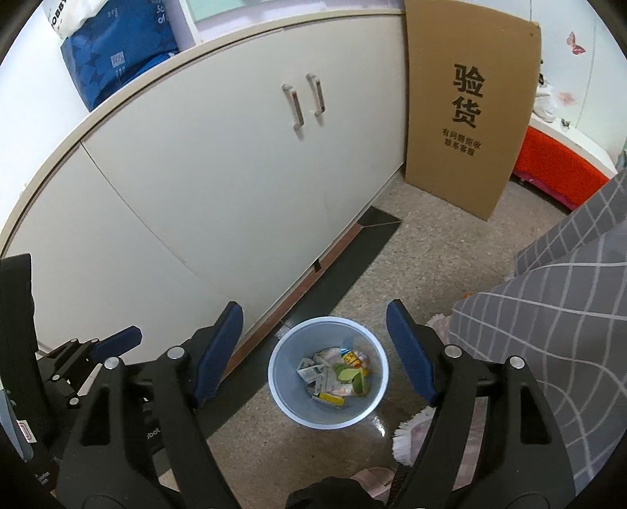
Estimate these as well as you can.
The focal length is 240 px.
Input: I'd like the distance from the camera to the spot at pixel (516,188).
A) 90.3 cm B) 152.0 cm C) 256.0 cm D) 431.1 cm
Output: A) 90.3 cm
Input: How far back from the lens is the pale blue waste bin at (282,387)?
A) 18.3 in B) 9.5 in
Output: A) 18.3 in
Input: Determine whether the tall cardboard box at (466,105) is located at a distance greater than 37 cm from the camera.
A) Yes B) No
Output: A) Yes
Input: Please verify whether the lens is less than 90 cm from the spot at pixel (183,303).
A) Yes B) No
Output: A) Yes
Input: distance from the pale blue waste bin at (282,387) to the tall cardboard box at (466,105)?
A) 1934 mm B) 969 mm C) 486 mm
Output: B) 969 mm
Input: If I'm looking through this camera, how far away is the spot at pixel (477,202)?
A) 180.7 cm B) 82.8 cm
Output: B) 82.8 cm
